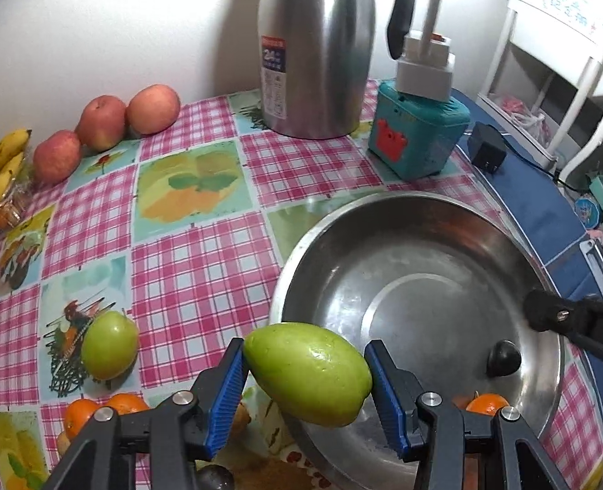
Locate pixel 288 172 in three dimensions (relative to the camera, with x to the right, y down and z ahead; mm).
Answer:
(-12, -72, 270)

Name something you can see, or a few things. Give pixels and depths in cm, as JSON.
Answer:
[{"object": "teal box", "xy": [417, 137], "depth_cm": 22.5}, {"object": "large green fruit", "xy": [309, 374], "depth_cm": 9.1}, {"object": "steel bowl", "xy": [313, 265], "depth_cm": 18.7}, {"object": "steel thermos jug", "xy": [315, 42], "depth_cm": 21.5}, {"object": "dark fruit", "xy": [215, 483], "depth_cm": 10.9}]

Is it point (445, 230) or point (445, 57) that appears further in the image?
point (445, 230)

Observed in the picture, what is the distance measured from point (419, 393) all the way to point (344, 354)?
32 mm

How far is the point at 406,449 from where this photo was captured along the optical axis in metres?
0.060

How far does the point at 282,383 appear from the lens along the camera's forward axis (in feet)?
0.306

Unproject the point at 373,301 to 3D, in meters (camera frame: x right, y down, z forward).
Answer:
(0.053, 0.041, 0.199)

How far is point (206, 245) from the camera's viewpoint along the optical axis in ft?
0.729

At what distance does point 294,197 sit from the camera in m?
0.252

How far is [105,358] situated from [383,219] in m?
0.227

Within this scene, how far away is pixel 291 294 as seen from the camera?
0.168m

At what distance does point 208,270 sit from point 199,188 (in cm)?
9.1

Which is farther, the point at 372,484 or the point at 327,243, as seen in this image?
the point at 327,243

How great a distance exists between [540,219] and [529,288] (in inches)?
6.05

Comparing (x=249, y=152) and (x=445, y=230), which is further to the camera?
(x=249, y=152)

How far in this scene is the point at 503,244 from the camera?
20.1 centimetres

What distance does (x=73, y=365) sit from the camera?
0.514 ft

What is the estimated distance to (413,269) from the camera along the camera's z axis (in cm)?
21.5
